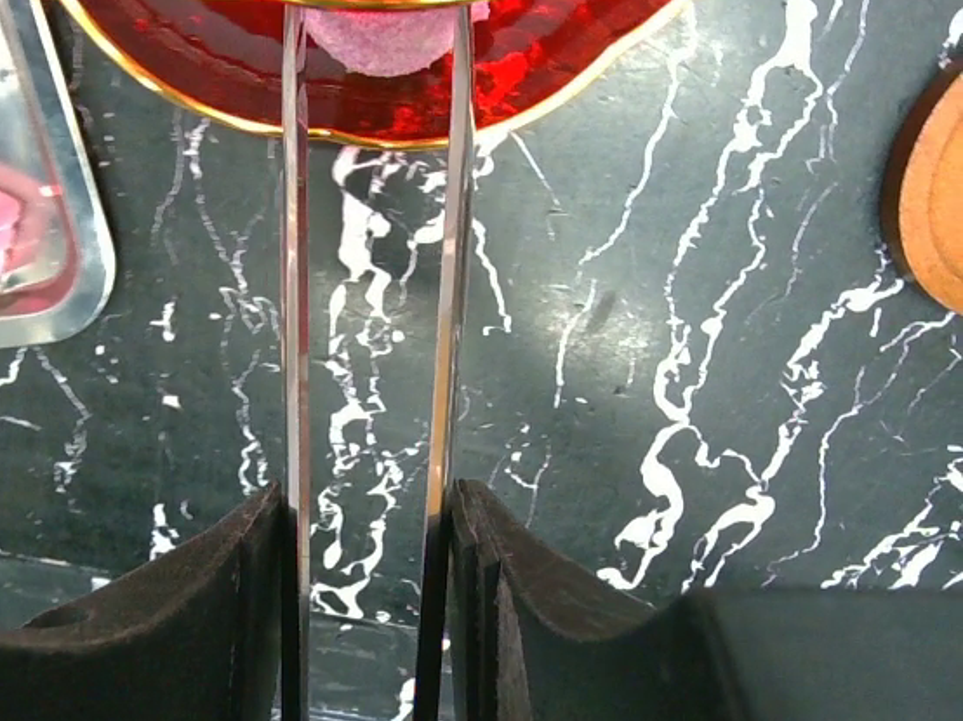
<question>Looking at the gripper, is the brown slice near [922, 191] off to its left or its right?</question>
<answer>right</answer>
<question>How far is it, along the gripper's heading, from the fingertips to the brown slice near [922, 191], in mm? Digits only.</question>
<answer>122</answer>
